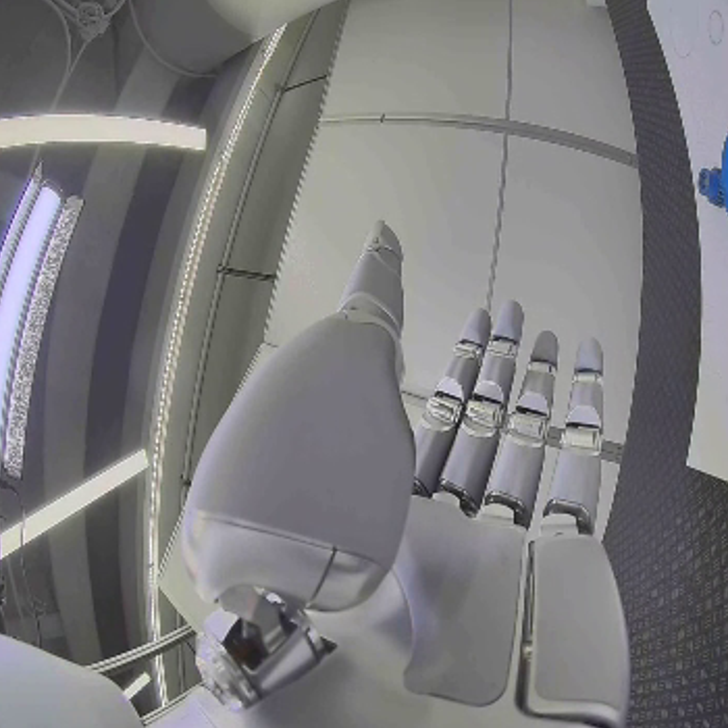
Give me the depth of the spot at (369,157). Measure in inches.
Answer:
39.3 inches.
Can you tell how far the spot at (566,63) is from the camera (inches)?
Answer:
25.1 inches.
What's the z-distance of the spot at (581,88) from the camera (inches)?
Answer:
24.6 inches.
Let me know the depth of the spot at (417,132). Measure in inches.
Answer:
35.9 inches.
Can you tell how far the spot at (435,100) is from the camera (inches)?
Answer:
34.6 inches.
